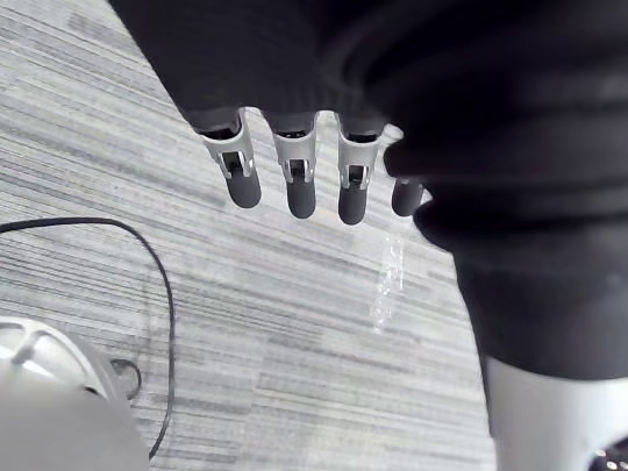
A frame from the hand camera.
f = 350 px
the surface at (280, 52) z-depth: 7.4 cm
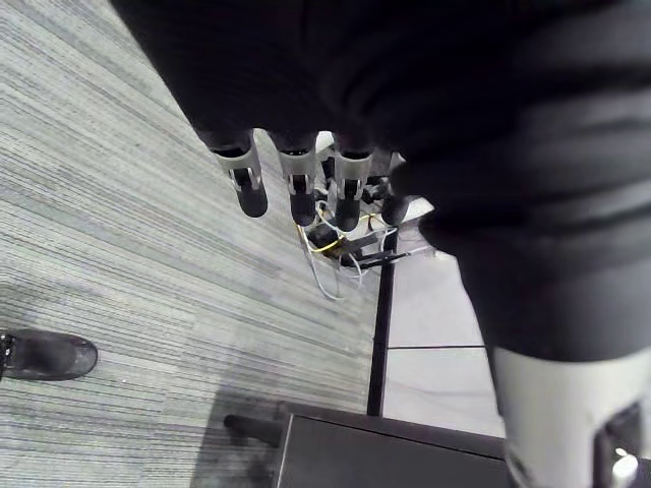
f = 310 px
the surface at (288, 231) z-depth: 79.5 cm
